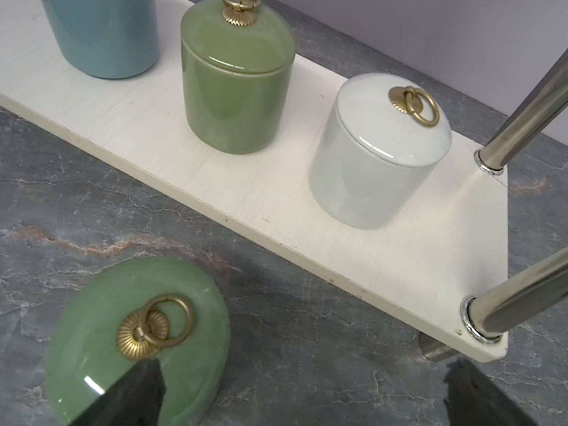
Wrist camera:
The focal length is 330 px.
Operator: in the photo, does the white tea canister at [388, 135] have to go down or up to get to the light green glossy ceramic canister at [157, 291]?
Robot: Down
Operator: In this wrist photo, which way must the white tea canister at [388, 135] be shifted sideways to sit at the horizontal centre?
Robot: Left
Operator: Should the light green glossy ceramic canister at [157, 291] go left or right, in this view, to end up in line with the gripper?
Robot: Right
